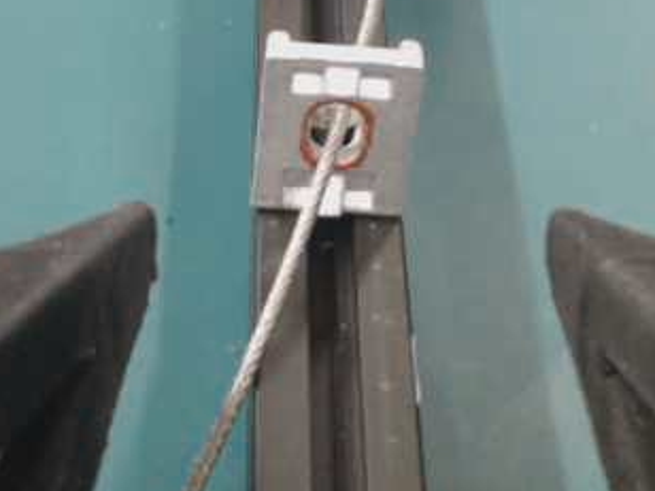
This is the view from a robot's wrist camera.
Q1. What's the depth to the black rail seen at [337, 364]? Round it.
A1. ~17 centimetres.

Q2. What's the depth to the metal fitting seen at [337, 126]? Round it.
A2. ~17 centimetres.

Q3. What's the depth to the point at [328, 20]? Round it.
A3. ~21 centimetres.

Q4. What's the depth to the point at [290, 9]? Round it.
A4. ~21 centimetres.

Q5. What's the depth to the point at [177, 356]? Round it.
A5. ~21 centimetres.

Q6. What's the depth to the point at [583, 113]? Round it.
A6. ~26 centimetres.

